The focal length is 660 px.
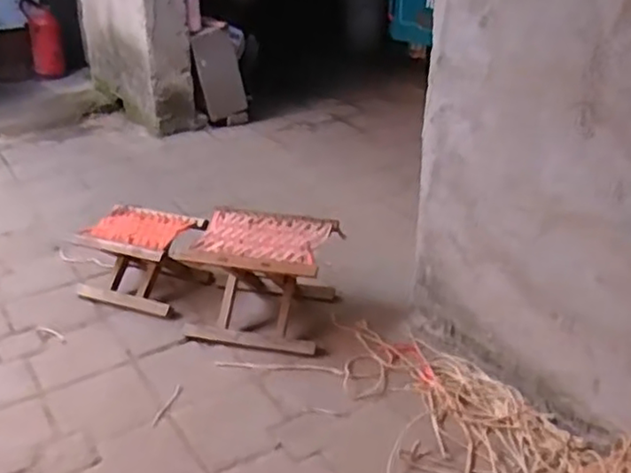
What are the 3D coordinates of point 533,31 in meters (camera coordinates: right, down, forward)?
(0.378, -0.355, 1.138)

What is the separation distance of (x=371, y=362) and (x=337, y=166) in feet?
4.109

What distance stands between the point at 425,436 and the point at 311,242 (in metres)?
0.526

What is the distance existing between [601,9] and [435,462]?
0.853 m

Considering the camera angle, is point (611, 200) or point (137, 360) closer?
point (611, 200)

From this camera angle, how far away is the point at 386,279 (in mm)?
1870

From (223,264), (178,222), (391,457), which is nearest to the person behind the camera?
(391,457)

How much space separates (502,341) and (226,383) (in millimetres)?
612

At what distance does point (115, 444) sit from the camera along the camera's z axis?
1270mm

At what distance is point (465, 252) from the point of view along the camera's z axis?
1.459m

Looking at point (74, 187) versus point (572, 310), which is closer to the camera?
point (572, 310)

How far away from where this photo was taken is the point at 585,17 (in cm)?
106.0

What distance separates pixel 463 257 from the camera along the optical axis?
146.7cm

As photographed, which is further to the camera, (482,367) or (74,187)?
(74,187)

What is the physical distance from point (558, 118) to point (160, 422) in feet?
3.134

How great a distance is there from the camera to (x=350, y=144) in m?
2.906

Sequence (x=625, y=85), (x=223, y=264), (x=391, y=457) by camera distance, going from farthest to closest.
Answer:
(x=223, y=264), (x=391, y=457), (x=625, y=85)

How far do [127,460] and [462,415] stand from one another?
0.674 metres

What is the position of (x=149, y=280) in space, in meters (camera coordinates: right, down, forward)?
(-0.443, 0.117, 1.752)

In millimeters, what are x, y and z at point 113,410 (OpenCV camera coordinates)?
(-414, 358, 1351)

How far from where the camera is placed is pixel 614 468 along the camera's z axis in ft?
3.572

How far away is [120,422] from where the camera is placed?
1320 millimetres

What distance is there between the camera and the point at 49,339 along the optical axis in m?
1.594
